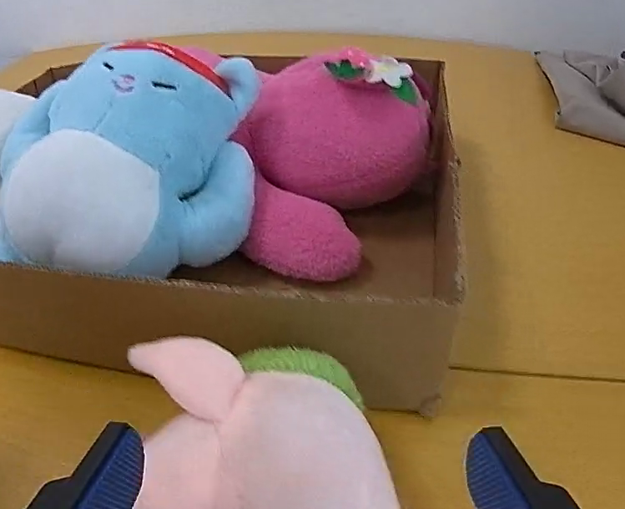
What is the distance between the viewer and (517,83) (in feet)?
2.314

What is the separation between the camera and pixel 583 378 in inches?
10.97

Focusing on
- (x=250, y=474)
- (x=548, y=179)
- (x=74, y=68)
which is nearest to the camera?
(x=250, y=474)

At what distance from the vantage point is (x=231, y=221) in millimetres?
313

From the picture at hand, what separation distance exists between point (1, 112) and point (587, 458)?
443mm

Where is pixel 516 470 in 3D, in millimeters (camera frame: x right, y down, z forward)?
(42, 43, 91)

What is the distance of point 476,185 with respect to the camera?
17.92 inches

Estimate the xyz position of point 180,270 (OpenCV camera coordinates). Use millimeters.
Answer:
(-88, 10, 337)

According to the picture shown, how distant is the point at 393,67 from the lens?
1.036 feet

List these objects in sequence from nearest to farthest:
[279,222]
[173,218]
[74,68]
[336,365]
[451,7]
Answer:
[336,365]
[173,218]
[279,222]
[74,68]
[451,7]

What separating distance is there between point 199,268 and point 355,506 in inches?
9.25

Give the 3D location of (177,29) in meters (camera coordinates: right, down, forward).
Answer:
(-0.273, -0.462, 0.954)

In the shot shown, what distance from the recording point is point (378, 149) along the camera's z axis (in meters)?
0.337

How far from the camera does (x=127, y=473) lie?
0.333 feet

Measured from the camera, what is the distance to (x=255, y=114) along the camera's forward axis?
36.5 centimetres

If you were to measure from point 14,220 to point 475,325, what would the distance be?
0.292 meters

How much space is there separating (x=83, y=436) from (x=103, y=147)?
16.3cm

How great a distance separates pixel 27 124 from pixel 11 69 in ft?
2.594

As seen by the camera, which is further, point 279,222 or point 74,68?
point 74,68

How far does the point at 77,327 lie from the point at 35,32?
1037 mm

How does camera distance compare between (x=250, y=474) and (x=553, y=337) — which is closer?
(x=250, y=474)

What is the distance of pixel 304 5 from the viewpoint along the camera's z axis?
2.937ft

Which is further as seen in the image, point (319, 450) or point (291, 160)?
point (291, 160)
